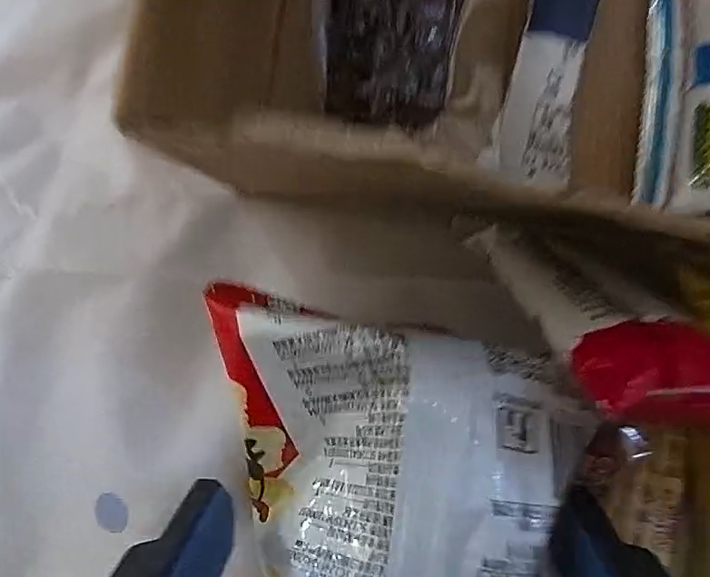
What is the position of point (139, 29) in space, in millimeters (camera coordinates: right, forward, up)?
(-29, 66, 35)

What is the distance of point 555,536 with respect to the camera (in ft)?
0.299

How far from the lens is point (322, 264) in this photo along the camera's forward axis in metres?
0.150

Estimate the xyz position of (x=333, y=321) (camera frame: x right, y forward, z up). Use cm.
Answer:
(-0.4, 10.3, -0.6)

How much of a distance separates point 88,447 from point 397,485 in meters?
0.085

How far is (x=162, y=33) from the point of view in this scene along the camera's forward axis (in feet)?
0.231

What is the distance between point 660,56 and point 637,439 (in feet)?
0.409

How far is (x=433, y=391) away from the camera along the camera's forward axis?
0.307ft

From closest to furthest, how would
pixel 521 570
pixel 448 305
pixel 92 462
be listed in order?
pixel 521 570, pixel 92 462, pixel 448 305

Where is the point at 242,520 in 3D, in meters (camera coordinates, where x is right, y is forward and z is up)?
(-0.028, 0.127, -0.056)

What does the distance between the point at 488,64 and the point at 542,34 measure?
2.0 centimetres

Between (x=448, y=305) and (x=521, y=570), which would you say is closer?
(x=521, y=570)

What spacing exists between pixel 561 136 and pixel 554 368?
0.273 ft

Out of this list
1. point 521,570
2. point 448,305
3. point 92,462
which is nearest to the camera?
point 521,570

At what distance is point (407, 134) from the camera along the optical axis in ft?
0.517

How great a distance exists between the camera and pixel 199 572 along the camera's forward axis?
3.49 inches

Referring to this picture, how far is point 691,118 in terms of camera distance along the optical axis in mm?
146

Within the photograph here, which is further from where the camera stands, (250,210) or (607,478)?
(250,210)

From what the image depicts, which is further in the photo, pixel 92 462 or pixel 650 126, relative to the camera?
pixel 650 126

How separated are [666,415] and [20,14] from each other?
0.243 metres

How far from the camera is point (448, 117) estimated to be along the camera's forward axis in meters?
0.157

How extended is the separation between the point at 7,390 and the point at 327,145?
116mm

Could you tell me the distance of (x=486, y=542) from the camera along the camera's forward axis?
0.275 ft
